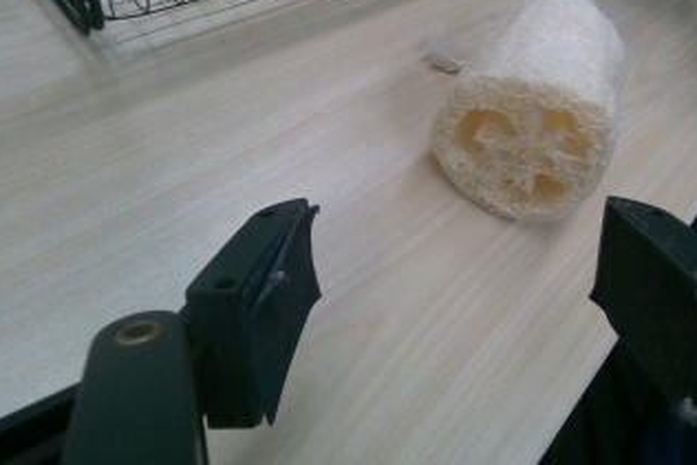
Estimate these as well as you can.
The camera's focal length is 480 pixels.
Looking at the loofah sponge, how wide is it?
5.5 cm
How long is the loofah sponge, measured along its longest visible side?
8.9 cm
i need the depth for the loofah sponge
16.4 cm
